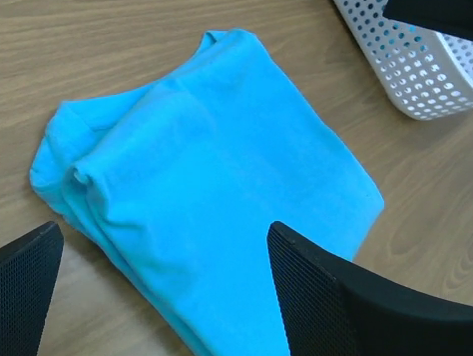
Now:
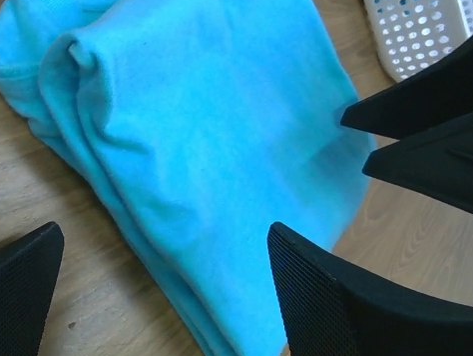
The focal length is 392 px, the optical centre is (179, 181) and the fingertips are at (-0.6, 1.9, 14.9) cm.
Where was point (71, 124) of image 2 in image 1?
[86, 216]
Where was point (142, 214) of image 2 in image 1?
[142, 272]
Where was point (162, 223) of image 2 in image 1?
[158, 277]
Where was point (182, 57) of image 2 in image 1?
[166, 153]
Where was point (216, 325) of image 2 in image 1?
out of view
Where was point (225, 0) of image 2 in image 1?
[204, 99]
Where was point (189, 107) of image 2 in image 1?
[176, 188]
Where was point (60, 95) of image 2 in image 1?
[77, 198]
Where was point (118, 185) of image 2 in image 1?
[122, 253]
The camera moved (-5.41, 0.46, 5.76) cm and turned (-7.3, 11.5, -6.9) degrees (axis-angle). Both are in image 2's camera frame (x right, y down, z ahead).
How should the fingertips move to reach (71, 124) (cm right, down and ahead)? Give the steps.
Match in image 1: (86, 216)
Lens distortion: small
Corrected for the turn = (86, 216) rotated by (7.3, -11.5, 6.9) degrees = (-3, 149)
Shift in x = -3 - 71 = -74 px
Pixels from centre = -3 - 179 = -182 px
Depth = (focal length × move right - pixels from centre × move ahead) / shift = (392 × (-5.41) - (-182) × 5.76) / (-74) = (-2120.72 - (-1048.32)) / (-74) = -1072.4 / (-74) = 14.5 cm
Right of the camera = (x - centre x) × depth / focal length = (71 - 179) × 14.5 / 392 = -4.0 cm
Down from the camera = (y - centre y) × depth / focal length = (124 - 181) × 14.5 / 392 = -2.1 cm
Offset = (right, down, depth) - fingertips = (-4.0, -2.1, 14.5) - (-0.6, 1.9, 14.9) = (-3.4, -4.0, -0.4) cm
Between the fingers? no
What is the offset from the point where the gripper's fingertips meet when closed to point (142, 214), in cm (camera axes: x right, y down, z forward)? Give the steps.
Match in image 1: (142, 272)
Lens distortion: small
Corrected for the turn = (142, 272) rotated by (7.3, -11.5, 6.9) degrees = (54, 213)
Shift in x = 54 - 142 = -88 px
Pixels from centre = 54 - 179 = -125 px
Depth = (focal length × move right - pixels from centre × move ahead) / shift = (392 × (-5.41) - (-125) × 5.76) / (-88) = (-2120.72 - (-720)) / (-88) = -1400.72 / (-88) = 15.9 cm
Right of the camera = (x - centre x) × depth / focal length = (142 - 179) × 15.9 / 392 = -1.5 cm
Down from the camera = (y - centre y) × depth / focal length = (214 - 181) × 15.9 / 392 = 1.3 cm
Offset = (right, down, depth) - fingertips = (-1.5, 1.3, 15.9) - (-0.6, 1.9, 14.9) = (-0.9, -0.6, 1.0) cm
Between the fingers? maybe
